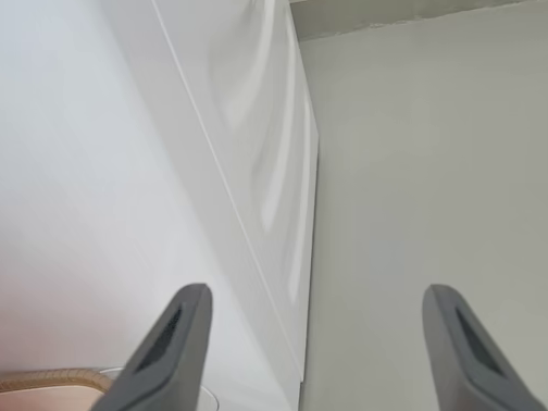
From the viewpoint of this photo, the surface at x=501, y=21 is 77.8 cm away.
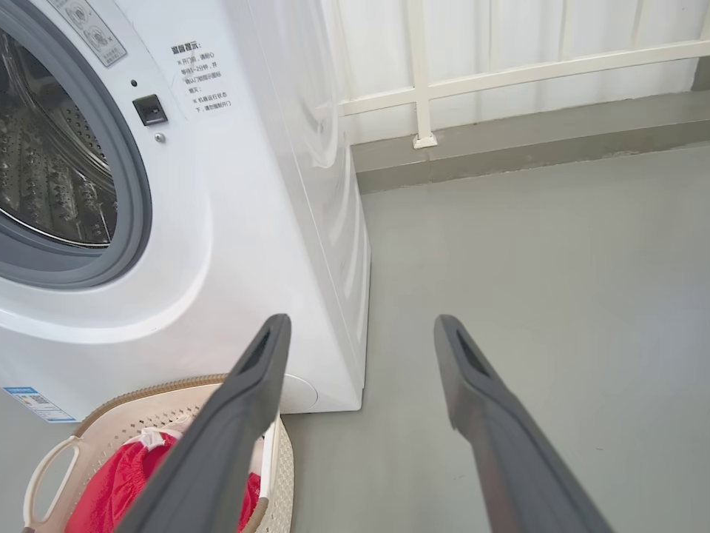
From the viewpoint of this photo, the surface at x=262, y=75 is 27.2 cm away.
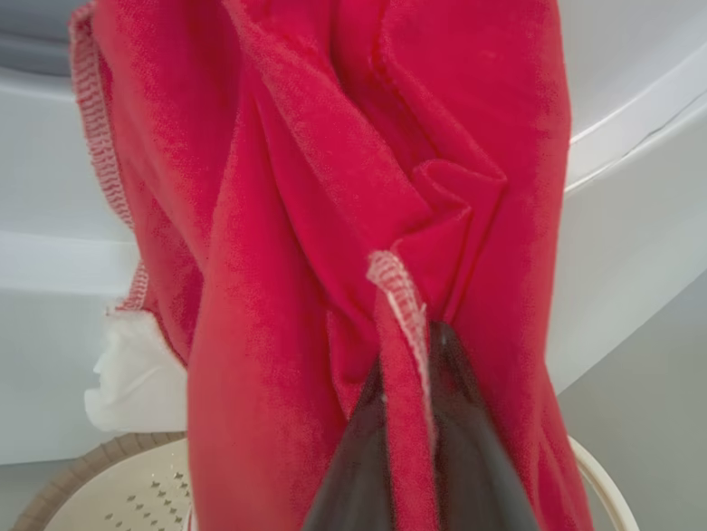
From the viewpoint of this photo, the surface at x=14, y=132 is 13.9 cm away.
